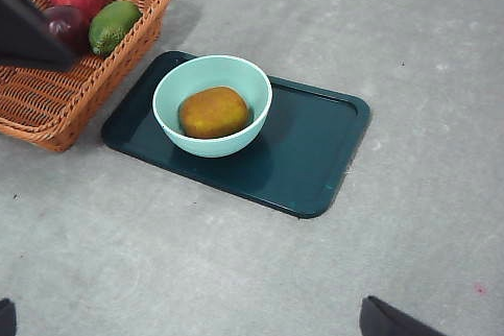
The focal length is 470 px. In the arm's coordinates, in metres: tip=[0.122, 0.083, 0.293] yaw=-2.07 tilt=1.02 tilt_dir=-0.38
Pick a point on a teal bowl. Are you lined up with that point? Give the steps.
Teal bowl: at (218, 70)
Spot straight below the gripper: below the image
Gap right in the image ~ -0.009 m
Gap up in the image ~ 0.365 m
Image right, in the arm's axes = (cos(yaw), sin(yaw)) = (cos(-2.07), sin(-2.07)) = (-0.479, -0.878)
Image up, in the arm's axes = (-sin(yaw), cos(yaw)) = (0.878, -0.479)
Move = gap right * image right + gap up * image up = -0.009 * (-0.479, -0.878) + 0.365 * (0.878, -0.479) = (0.325, -0.167) m
Target = tip + move = (0.122, 0.083) + (0.325, -0.167) = (0.447, -0.084) m
Length of the move = sqrt(0.325**2 + (-0.167)**2) = 0.365 m
Lined up (within 0.02 m)? 0.365 >= 0.02, so no
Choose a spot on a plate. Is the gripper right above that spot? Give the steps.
Plate: at (315, 150)
Spot straight below the gripper: below the image
Gap right in the image ~ 0.083 m
Gap up in the image ~ 0.284 m
Image right, in the arm's axes = (cos(yaw), sin(yaw)) = (cos(-2.07), sin(-2.07)) = (-0.479, -0.878)
Image up, in the arm's axes = (-sin(yaw), cos(yaw)) = (0.878, -0.479)
Move = gap right * image right + gap up * image up = 0.083 * (-0.479, -0.878) + 0.284 * (0.878, -0.479) = (0.210, -0.209) m
Target = tip + move = (0.122, 0.083) + (0.210, -0.209) = (0.332, -0.126) m
Length of the move = sqrt(0.210**2 + (-0.209)**2) = 0.296 m
Lined up (within 0.02 m)? 0.296 >= 0.02, so no
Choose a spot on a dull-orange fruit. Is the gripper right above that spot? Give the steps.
Dull-orange fruit: at (213, 112)
Spot straight below the gripper: below the image
Gap right in the image ~ -0.016 m
Gap up in the image ~ 0.303 m
Image right, in the arm's axes = (cos(yaw), sin(yaw)) = (cos(-2.07), sin(-2.07)) = (-0.479, -0.878)
Image up, in the arm's axes = (-sin(yaw), cos(yaw)) = (0.878, -0.479)
Move = gap right * image right + gap up * image up = -0.016 * (-0.479, -0.878) + 0.303 * (0.878, -0.479) = (0.274, -0.131) m
Target = tip + move = (0.122, 0.083) + (0.274, -0.131) = (0.396, -0.048) m
Length of the move = sqrt(0.274**2 + (-0.131)**2) = 0.304 m
Lined up (within 0.02 m)? 0.304 >= 0.02, so no
